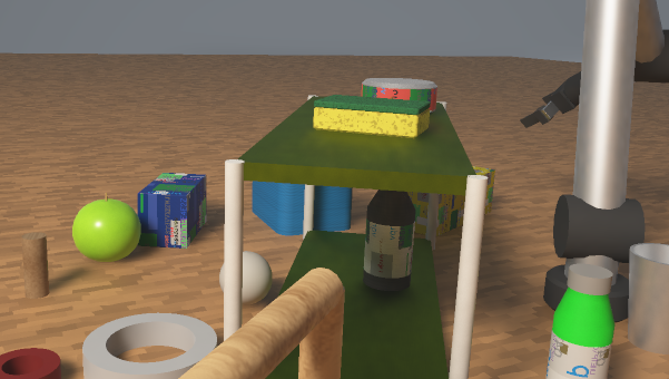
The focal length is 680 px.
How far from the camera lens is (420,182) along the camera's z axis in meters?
0.468

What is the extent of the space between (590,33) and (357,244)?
0.376m

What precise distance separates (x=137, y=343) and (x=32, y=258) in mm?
172

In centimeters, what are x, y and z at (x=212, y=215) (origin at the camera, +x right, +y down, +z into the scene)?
(-18.9, 4.0, 103.2)

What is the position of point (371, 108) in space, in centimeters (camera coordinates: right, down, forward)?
(3.3, -7.2, 60.6)

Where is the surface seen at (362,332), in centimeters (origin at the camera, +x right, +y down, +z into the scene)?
(2.6, 13.5, 64.3)

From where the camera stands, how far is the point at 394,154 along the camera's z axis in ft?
1.732

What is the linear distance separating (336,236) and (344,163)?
440 millimetres

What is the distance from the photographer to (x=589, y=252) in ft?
2.366

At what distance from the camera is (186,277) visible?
2.587 ft

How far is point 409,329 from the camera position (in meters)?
0.656

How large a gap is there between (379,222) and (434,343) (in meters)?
0.153

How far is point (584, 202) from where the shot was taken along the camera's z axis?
0.725 metres

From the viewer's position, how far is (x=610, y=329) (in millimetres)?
506

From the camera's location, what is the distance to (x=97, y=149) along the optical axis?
1475mm

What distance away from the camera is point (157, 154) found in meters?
1.457
